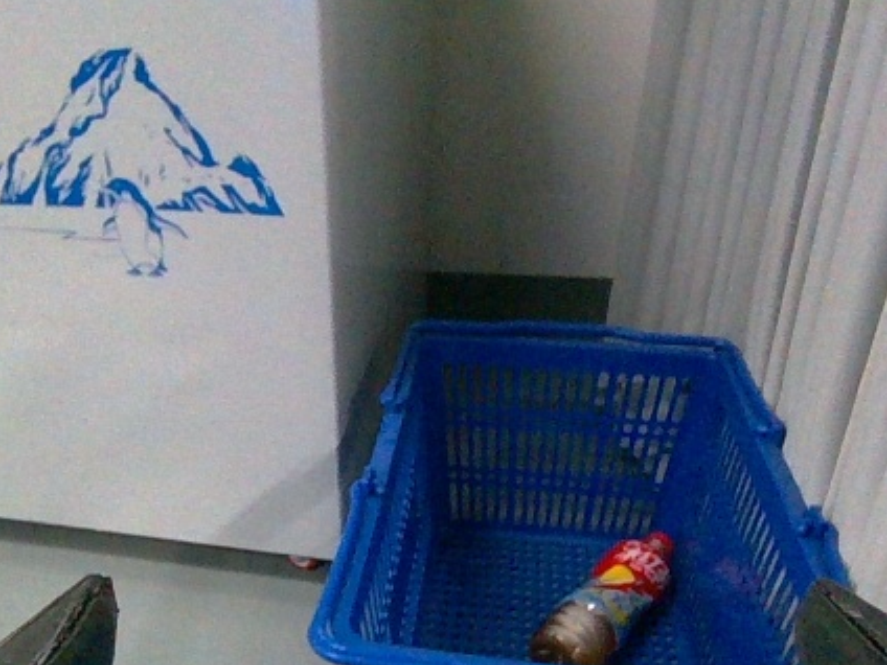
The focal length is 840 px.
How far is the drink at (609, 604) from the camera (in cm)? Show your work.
Real size ≈ 5.6 cm
Edges: (584, 584), (635, 624)
Apparent size = √((635 − 584)² + (624 − 584)²) = 65 px
Depth = focal length × real size ÷ apparent size = 840 × 5.6 ÷ 65 = 72.4 cm
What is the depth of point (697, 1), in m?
0.88
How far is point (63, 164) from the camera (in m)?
0.63
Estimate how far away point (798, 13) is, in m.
0.59
